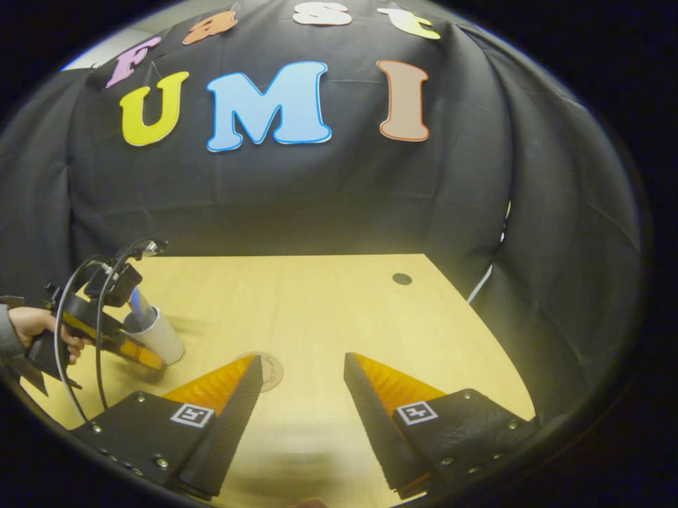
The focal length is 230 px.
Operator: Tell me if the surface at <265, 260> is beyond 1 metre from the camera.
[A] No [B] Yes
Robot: [A] No
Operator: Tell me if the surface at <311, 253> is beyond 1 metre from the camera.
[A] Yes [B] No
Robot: [B] No
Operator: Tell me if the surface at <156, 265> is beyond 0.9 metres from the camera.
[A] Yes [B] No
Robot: [B] No
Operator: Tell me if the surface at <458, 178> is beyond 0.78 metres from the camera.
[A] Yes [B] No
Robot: [B] No
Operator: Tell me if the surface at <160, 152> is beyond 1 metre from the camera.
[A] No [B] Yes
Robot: [A] No
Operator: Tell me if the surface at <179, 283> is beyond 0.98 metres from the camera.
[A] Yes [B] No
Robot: [B] No
